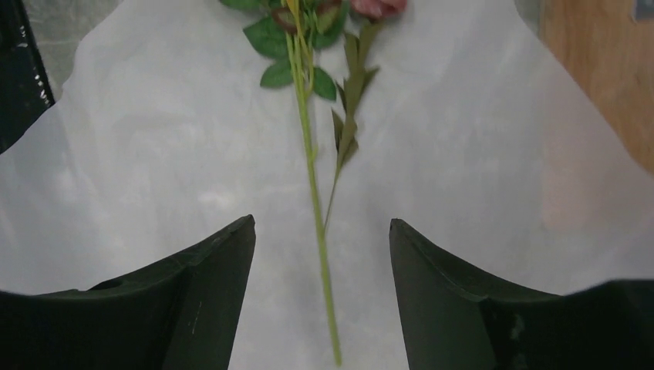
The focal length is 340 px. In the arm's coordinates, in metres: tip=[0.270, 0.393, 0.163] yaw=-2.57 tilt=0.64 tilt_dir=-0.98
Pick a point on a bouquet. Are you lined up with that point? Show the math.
Bouquet: pixel (298, 28)
Where the gripper would land if lowered vertically: (329, 166)
Gap right in the picture ≈ -0.022 m
Gap up in the picture ≈ 0.107 m
Picture right, in the arm's axes = (cos(yaw), sin(yaw)) = (cos(-2.57), sin(-2.57)) = (-0.841, -0.541)
Picture up, in the arm's axes = (-sin(yaw), cos(yaw)) = (0.541, -0.841)
Move = gap right × picture right + gap up × picture up = -0.022 × (-0.841, -0.541) + 0.107 × (0.541, -0.841) = (0.076, -0.078) m
New position = tip + move = (0.270, 0.393) + (0.076, -0.078) = (0.346, 0.315) m
Length of the move = √(0.076² + (-0.078)²) = 0.109 m
Lined up (within 0.02 m)? 0.109 ≥ 0.02, so no
